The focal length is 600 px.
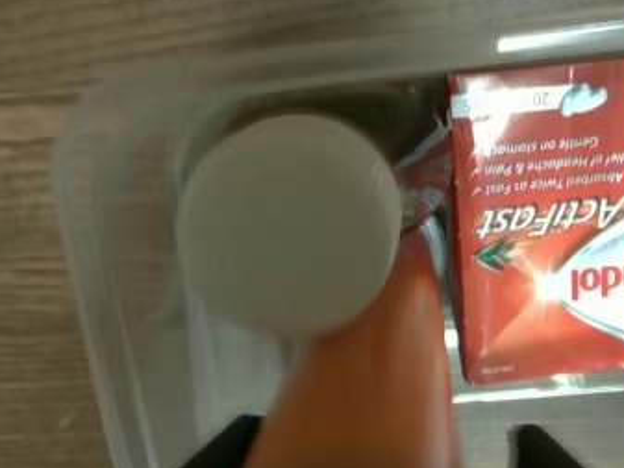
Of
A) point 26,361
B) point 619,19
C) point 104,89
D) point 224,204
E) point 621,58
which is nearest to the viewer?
point 224,204

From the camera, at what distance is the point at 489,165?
15.2cm

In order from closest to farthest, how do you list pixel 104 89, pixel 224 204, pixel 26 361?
pixel 224 204 → pixel 104 89 → pixel 26 361

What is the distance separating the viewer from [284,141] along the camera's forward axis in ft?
0.251

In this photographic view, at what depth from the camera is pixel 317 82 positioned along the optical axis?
0.187 metres

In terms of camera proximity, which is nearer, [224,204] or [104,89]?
[224,204]

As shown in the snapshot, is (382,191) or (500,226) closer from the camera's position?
(382,191)

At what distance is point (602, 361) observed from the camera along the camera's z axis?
16.2 centimetres

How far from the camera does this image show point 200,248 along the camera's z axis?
0.265 feet

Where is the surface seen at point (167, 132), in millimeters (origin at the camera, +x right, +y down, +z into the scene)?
(-45, -32, 197)

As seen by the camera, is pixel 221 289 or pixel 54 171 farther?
pixel 54 171

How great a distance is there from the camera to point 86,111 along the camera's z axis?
199 millimetres

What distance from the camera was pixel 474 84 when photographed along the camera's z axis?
0.486 feet

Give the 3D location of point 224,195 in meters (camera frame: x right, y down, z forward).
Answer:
(-0.011, -0.005, 0.078)

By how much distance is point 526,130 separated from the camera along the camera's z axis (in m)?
0.149

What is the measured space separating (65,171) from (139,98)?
0.115 ft

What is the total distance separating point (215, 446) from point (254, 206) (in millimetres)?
33

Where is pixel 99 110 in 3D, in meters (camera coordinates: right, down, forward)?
(-0.066, -0.039, 0.198)

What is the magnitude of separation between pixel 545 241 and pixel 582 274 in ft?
0.048

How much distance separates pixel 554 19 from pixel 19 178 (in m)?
0.176

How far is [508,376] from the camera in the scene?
16.6cm

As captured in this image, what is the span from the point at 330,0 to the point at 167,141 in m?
0.067

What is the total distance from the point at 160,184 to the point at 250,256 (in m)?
0.130
